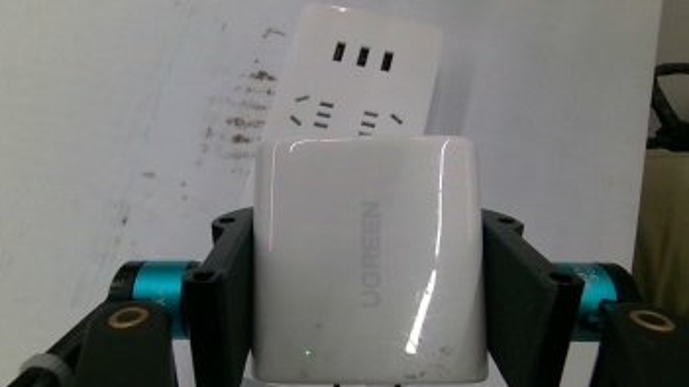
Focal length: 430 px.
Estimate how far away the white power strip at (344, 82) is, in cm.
24.2
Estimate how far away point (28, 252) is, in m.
0.257
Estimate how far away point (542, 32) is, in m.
0.272
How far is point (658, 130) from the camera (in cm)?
87.6
